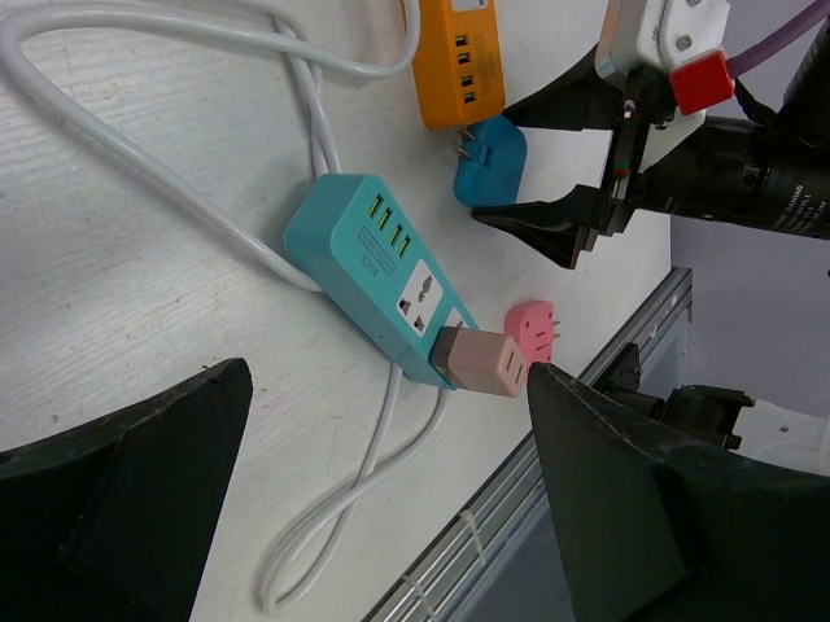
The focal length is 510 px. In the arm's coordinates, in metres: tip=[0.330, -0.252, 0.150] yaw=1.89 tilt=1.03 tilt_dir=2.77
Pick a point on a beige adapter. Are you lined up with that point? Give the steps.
Beige adapter: pixel (480, 363)
Spot straight below the gripper: (194, 321)
Gap right in the picture ≈ 0.128 m
Gap up in the picture ≈ -0.032 m
Picture right, in the arm's axes = (cos(yaw), sin(yaw)) = (cos(1.89), sin(1.89)) = (-0.314, 0.949)
Picture up, in the arm's axes = (-sin(yaw), cos(yaw)) = (-0.949, -0.314)
Move = gap right × picture right + gap up × picture up = 0.128 × (-0.314, 0.949) + (-0.032) × (-0.949, -0.314) = (-0.010, 0.132) m
Target = tip + move = (0.330, -0.252) + (-0.010, 0.132) = (0.320, -0.120) m
Distance to move = √((-0.010)² + 0.132²) = 0.132 m
Lined up (within 0.02 m)? 0.132 ≥ 0.02, so no
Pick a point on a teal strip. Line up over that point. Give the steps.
Teal strip: pixel (370, 259)
Spot straight below the gripper: (194, 321)
Gap right in the picture ≈ 0.068 m
Gap up in the picture ≈ 0.028 m
Picture right, in the arm's axes = (cos(yaw), sin(yaw)) = (cos(1.89), sin(1.89)) = (-0.314, 0.949)
Picture up, in the arm's axes = (-sin(yaw), cos(yaw)) = (-0.949, -0.314)
Move = gap right × picture right + gap up × picture up = 0.068 × (-0.314, 0.949) + 0.028 × (-0.949, -0.314) = (-0.048, 0.056) m
Target = tip + move = (0.330, -0.252) + (-0.048, 0.056) = (0.282, -0.196) m
Distance to move = √((-0.048)² + 0.056²) = 0.074 m
Already lined up (within 0.02 m)? 0.074 ≥ 0.02, so no
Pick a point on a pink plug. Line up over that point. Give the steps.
Pink plug: pixel (534, 327)
Spot straight below the gripper: (194, 321)
Gap right in the picture ≈ 0.280 m
Gap up in the picture ≈ -0.038 m
Picture right, in the arm's axes = (cos(yaw), sin(yaw)) = (cos(1.89), sin(1.89)) = (-0.314, 0.949)
Picture up, in the arm's axes = (-sin(yaw), cos(yaw)) = (-0.949, -0.314)
Move = gap right × picture right + gap up × picture up = 0.280 × (-0.314, 0.949) + (-0.038) × (-0.949, -0.314) = (-0.052, 0.278) m
Target = tip + move = (0.330, -0.252) + (-0.052, 0.278) = (0.278, 0.026) m
Distance to move = √((-0.052)² + 0.278²) = 0.283 m
Already lined up (within 0.02 m)? 0.283 ≥ 0.02, so no
